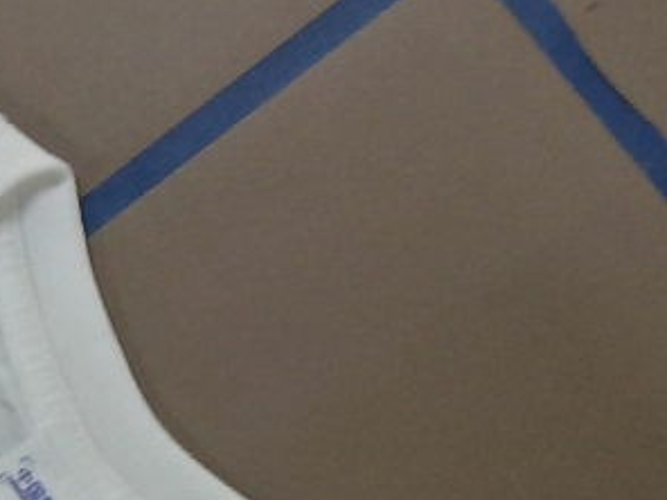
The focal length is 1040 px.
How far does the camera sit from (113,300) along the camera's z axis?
0.903 ft

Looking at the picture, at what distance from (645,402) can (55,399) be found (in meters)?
0.148

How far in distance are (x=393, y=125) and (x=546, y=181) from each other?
42mm

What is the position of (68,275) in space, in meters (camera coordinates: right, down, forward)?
(-0.070, 0.007, 0.272)

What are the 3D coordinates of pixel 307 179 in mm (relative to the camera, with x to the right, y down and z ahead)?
(-7, -19, 275)

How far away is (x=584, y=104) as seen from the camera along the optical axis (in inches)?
10.61

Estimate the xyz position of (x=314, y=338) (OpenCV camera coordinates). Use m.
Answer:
(-0.005, 0.023, 0.268)

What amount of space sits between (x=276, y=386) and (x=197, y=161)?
64 millimetres

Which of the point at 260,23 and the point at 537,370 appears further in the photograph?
the point at 260,23

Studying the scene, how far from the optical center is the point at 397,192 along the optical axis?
0.271m

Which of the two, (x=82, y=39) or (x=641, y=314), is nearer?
(x=641, y=314)

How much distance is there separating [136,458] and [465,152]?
0.115m

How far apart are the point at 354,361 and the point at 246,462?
3.8 cm

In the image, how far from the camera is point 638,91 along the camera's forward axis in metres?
0.268

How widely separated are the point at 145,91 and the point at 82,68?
20 millimetres

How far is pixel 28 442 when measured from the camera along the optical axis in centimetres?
26.5

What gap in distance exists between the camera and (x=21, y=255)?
0.273m

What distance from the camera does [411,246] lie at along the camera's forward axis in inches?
10.59

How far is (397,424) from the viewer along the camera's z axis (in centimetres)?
26.2

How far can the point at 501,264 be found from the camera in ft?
0.871
